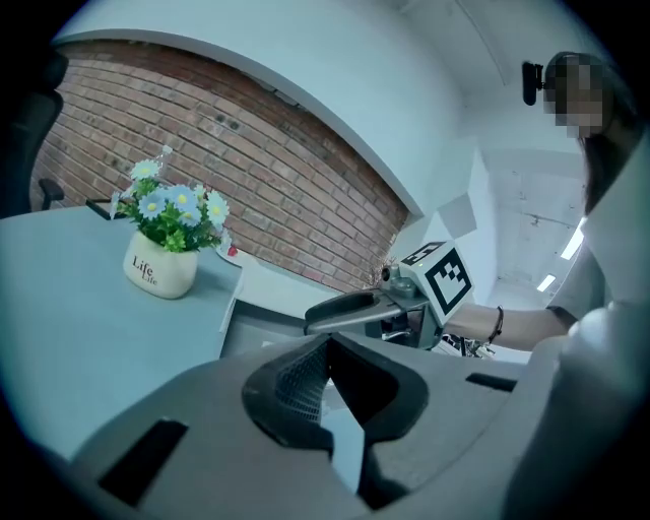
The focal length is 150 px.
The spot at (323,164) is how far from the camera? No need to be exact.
Approx. 65 cm.
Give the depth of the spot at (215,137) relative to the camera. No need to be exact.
Approx. 43 cm.
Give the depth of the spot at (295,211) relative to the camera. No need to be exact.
Approx. 67 cm.
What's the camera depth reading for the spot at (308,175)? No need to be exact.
Approx. 64 cm.
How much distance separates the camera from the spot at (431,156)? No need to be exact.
Approx. 77 cm.
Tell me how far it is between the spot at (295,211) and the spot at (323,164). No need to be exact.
Approx. 27 cm.
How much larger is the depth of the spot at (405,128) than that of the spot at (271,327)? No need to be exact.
Approx. 39 cm.
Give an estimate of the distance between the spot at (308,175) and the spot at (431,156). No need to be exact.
Approx. 82 cm.
